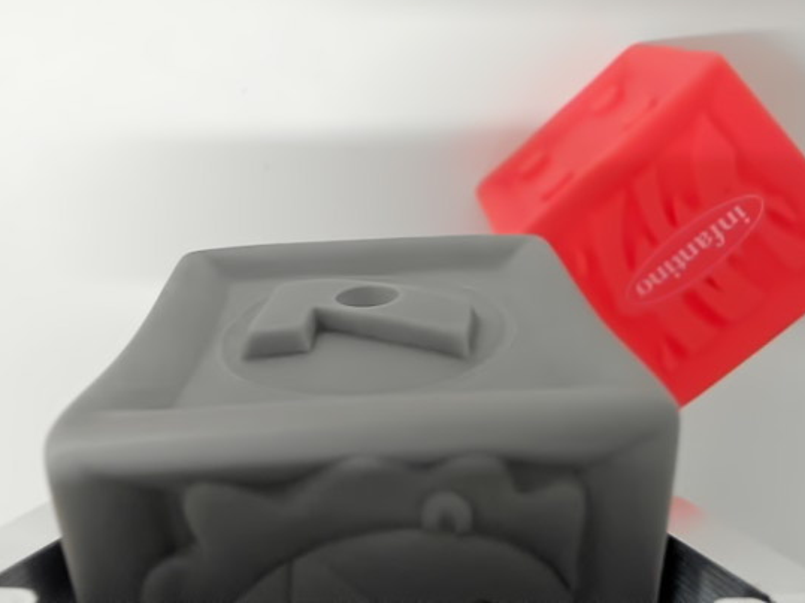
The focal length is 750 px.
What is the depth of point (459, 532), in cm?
7.5
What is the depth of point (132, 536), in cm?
7.5
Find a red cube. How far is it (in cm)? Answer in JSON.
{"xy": [696, 229], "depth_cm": 15.1}
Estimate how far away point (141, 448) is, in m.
0.071
